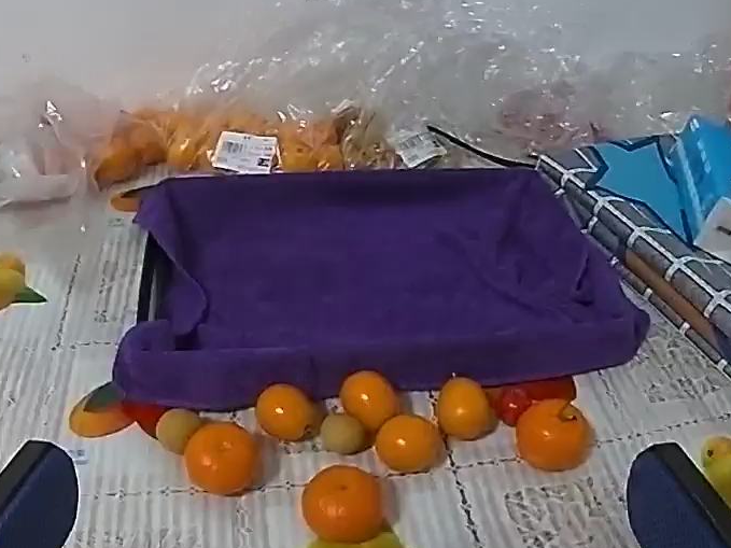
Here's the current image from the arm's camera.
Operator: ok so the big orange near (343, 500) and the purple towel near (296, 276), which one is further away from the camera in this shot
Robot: purple towel
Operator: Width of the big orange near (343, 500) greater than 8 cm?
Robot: No
